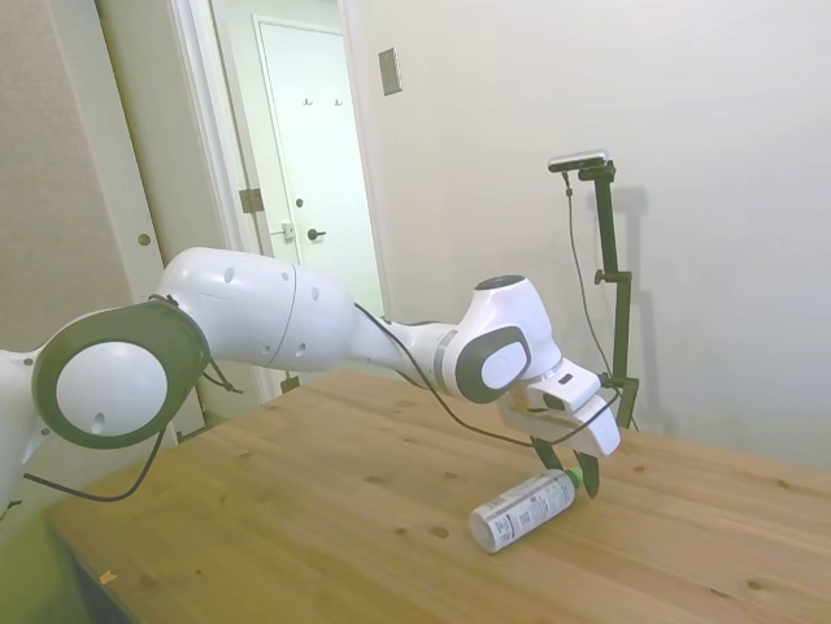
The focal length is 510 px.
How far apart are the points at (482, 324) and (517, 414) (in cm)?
21.0
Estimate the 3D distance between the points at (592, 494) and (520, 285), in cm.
32.5
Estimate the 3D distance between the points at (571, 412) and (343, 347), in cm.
30.6
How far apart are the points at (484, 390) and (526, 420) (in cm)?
18.4
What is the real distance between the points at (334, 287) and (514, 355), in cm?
23.9
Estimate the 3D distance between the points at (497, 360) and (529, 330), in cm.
7.1
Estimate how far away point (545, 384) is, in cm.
66.2
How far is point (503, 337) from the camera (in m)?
0.609
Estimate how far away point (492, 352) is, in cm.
59.7
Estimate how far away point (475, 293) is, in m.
0.656
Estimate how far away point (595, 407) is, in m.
0.643
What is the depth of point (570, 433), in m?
0.680
